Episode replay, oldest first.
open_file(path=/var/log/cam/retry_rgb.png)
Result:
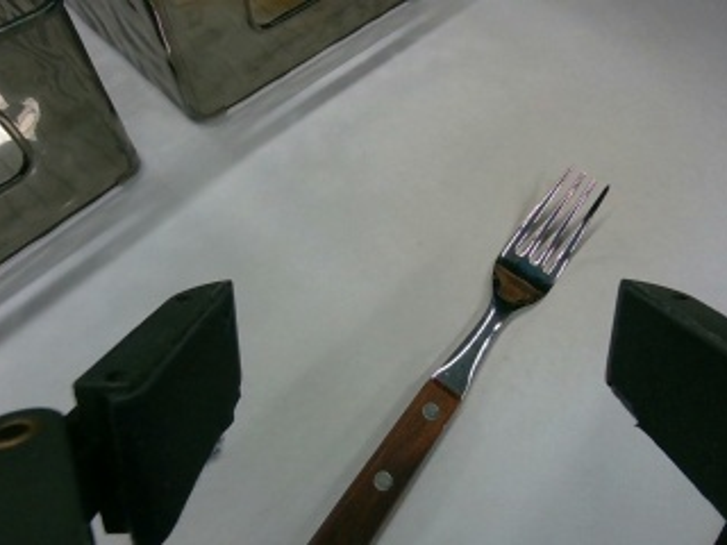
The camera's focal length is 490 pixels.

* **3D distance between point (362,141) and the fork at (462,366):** 110 mm
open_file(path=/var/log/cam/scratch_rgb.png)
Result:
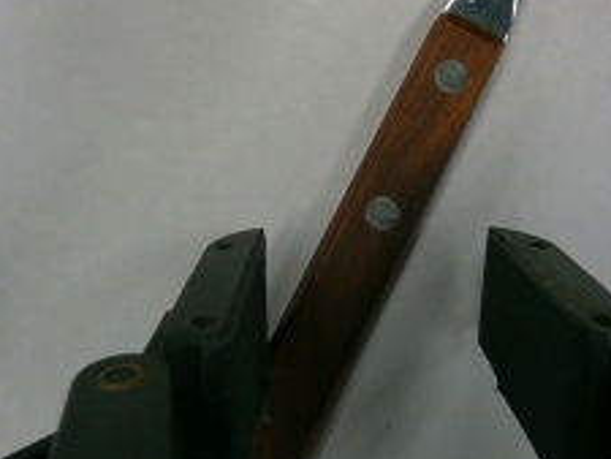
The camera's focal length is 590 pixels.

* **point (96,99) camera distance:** 117 mm
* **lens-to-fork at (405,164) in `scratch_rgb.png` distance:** 107 mm
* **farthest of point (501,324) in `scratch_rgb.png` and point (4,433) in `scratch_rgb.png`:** point (4,433) in `scratch_rgb.png`
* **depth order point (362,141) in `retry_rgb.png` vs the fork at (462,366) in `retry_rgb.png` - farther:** point (362,141) in `retry_rgb.png`
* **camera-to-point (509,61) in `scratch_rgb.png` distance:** 112 mm
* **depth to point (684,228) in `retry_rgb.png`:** 210 mm
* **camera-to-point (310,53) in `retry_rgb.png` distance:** 237 mm
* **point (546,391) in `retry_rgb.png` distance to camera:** 176 mm
